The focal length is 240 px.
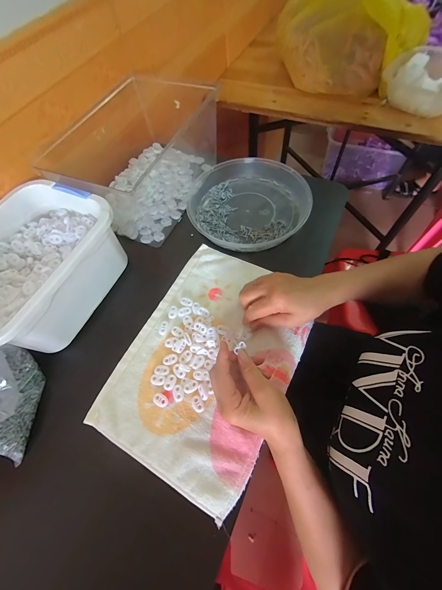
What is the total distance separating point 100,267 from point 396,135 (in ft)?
2.591

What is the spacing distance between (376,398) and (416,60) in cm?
87.0

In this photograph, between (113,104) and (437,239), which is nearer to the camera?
(113,104)

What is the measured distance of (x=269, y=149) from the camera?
4.824ft

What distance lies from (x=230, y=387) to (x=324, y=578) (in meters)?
0.247

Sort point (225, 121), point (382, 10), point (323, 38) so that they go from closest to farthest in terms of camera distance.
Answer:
1. point (382, 10)
2. point (323, 38)
3. point (225, 121)

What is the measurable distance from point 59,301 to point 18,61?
0.350 metres

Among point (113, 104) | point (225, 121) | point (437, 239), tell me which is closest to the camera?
point (113, 104)

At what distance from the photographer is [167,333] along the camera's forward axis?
381mm

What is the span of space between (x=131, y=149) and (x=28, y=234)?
361mm

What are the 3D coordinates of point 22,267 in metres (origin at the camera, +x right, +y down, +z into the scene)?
(-0.320, -0.043, 0.396)

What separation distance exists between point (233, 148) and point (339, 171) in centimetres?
74.8

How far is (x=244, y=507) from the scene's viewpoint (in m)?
0.883

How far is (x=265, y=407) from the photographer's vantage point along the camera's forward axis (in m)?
0.263

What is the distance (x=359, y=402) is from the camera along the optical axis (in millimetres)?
281

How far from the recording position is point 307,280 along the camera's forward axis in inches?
13.61

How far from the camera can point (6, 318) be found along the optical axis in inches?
12.41

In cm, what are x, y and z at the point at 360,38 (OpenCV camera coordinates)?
(35.2, -64.4, 61.3)

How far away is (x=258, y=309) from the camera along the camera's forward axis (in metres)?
0.328

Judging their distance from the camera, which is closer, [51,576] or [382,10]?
[51,576]

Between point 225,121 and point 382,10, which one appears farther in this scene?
point 225,121

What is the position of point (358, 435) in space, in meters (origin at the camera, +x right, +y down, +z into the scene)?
(0.151, 0.154, 0.259)

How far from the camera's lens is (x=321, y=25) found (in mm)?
628
